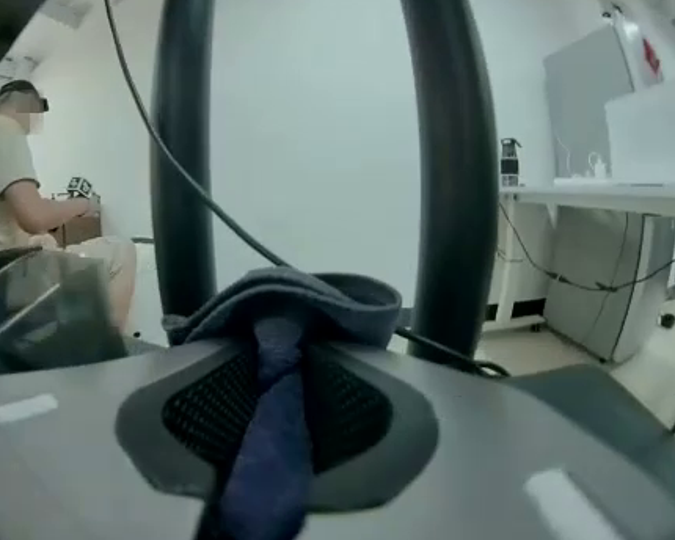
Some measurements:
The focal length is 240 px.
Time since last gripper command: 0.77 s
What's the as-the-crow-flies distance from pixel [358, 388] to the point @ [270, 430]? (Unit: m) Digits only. 0.061
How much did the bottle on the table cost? I can't tell its price from a photo.
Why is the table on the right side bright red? The table on the right isn't red; it's white.
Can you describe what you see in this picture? I see a dark blue fabric item, possibly a necktie, draped over a grey and black surface with two dark posts behind it, a seated person on the left, and a white table on the right.
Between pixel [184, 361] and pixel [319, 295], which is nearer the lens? pixel [184, 361]
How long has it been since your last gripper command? It has been 0.77 s since my last gripper command.
